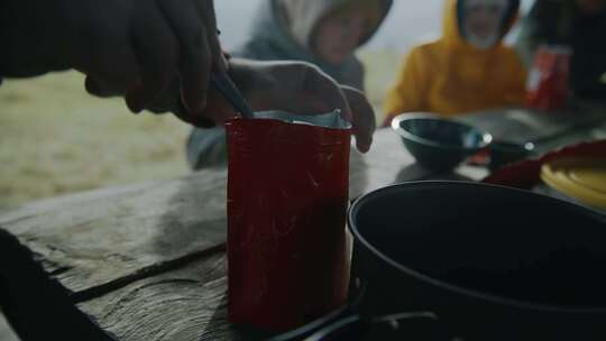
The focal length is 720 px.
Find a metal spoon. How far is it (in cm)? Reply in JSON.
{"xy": [231, 93], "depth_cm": 64.4}
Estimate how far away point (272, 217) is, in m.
0.584
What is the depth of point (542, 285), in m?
0.616
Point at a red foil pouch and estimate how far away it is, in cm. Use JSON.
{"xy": [286, 219], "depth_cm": 58.3}
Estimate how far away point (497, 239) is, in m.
0.626
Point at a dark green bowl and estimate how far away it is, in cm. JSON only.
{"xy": [439, 139], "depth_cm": 108.0}
